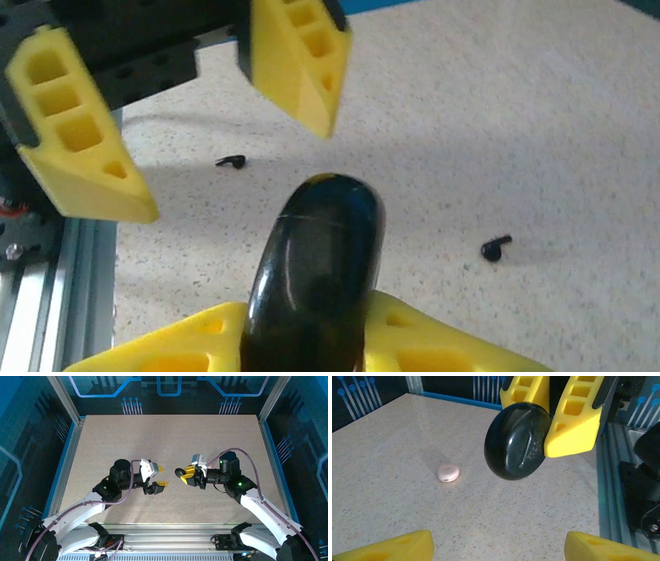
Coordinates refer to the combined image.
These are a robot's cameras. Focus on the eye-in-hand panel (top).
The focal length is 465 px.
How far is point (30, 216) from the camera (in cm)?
44.2
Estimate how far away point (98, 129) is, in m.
0.13
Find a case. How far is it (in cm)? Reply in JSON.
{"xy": [310, 303], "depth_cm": 7.2}
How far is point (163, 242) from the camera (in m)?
0.42
